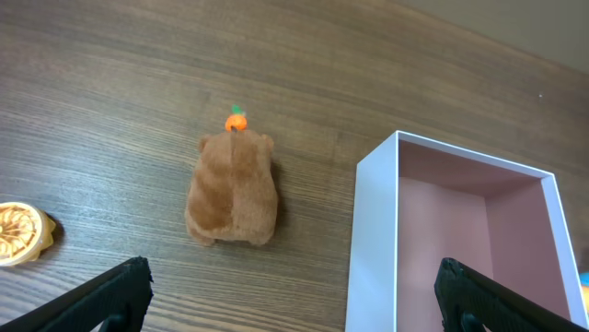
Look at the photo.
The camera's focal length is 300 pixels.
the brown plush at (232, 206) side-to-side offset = 4.8 centimetres left.
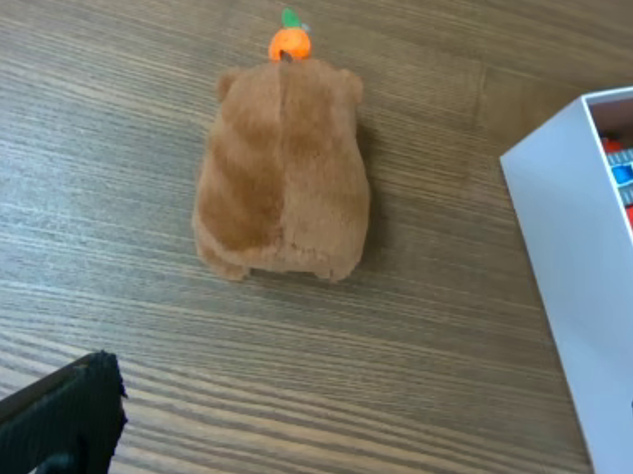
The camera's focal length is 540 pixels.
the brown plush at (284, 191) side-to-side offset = 3.9 centimetres left.
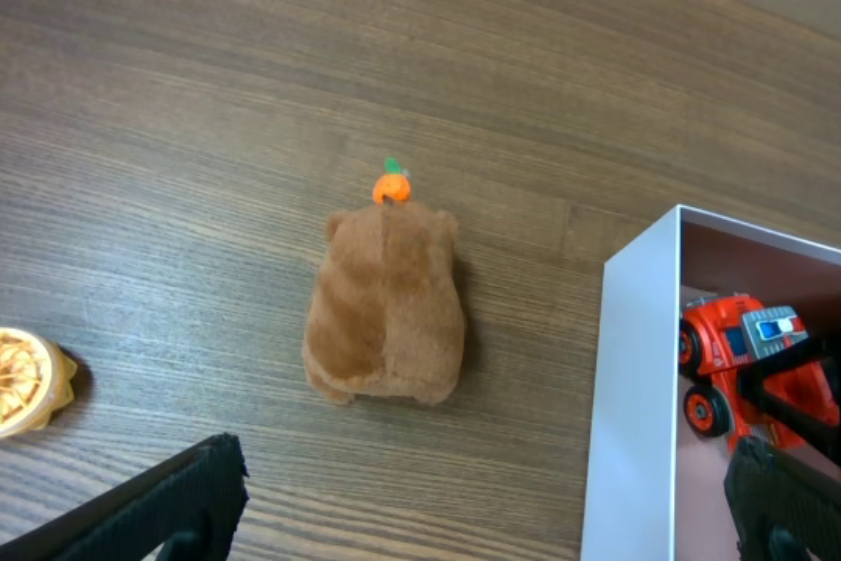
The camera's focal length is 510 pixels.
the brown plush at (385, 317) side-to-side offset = 4.5 centimetres left.
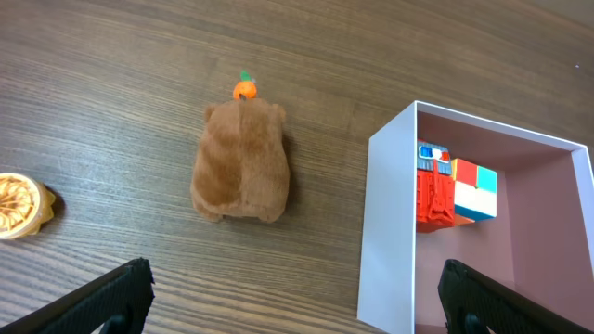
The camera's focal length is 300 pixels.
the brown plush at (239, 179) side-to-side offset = 4.1 centimetres left.
